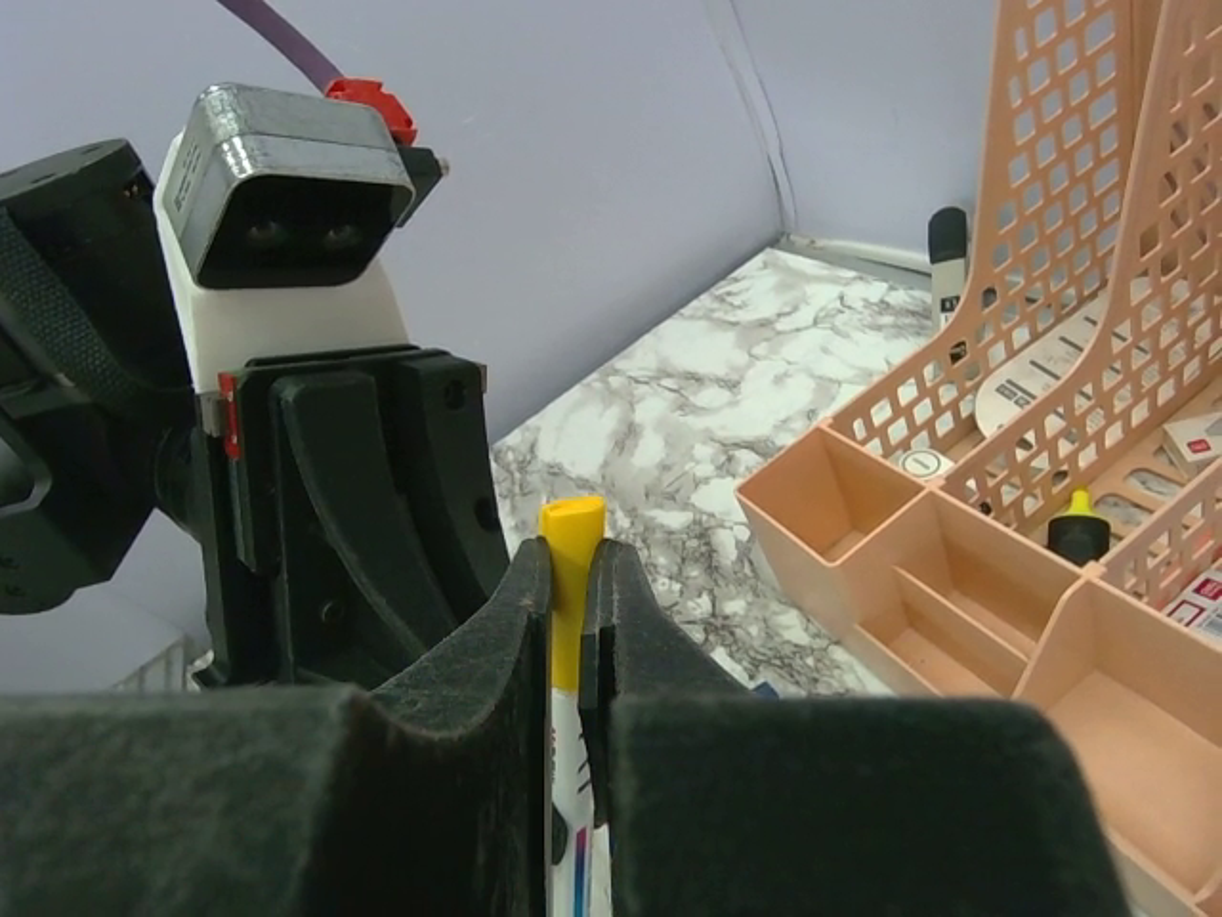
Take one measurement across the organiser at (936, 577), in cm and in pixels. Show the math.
True size: about 21.5 cm
Edge pixels: (776, 458), (1167, 458)
Size in pixels = 1167 - 776 = 391 px
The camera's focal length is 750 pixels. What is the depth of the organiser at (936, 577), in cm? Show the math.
Distance from the camera = focal length * true size / size in pixels = 750 * 21.5 / 391 = 41.2 cm
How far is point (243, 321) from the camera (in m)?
0.18
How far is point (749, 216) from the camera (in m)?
0.80
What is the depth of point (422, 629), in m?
0.17
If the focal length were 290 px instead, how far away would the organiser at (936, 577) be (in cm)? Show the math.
Distance from the camera = focal length * true size / size in pixels = 290 * 21.5 / 391 = 15.9 cm
